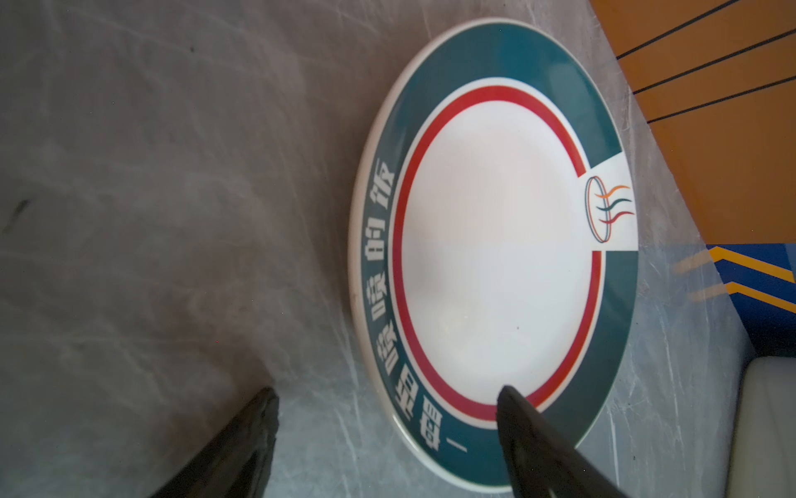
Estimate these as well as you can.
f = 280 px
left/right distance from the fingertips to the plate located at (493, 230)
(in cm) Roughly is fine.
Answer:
That's 6 cm to the right.
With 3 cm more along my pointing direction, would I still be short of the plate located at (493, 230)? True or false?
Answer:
True
